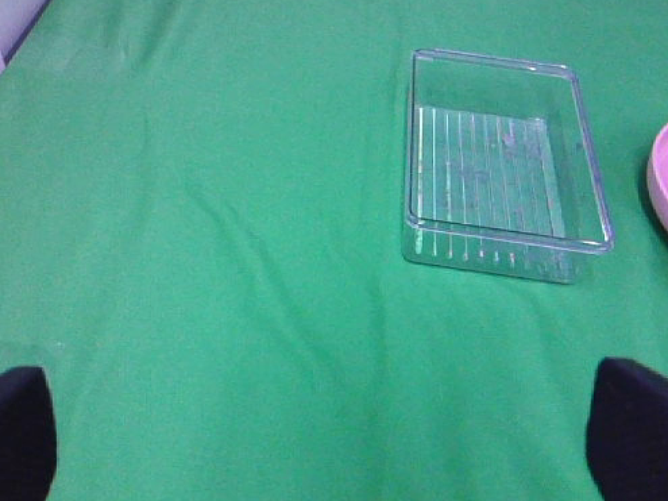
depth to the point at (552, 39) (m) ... 0.649
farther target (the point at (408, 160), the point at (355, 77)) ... point at (355, 77)
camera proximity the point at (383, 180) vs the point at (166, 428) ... point at (166, 428)
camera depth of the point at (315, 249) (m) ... 0.458
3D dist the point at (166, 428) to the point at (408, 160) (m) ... 0.248
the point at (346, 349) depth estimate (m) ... 0.413
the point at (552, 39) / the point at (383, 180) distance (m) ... 0.271
